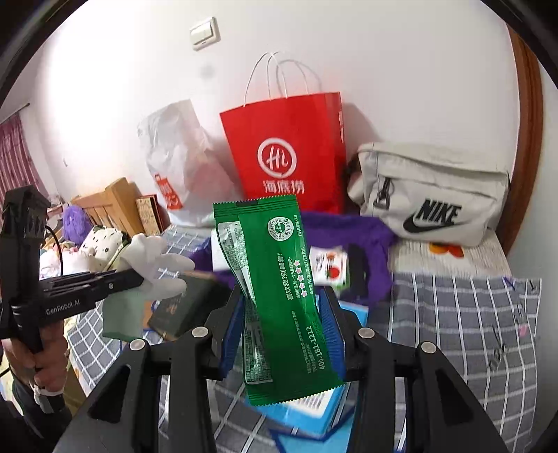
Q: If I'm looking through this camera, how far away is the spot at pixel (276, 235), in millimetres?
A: 125
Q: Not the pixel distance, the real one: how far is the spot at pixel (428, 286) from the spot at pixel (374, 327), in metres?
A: 0.122
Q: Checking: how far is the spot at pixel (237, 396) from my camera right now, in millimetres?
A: 218
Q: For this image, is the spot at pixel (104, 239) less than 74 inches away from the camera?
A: yes
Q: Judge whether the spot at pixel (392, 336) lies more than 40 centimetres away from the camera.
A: no
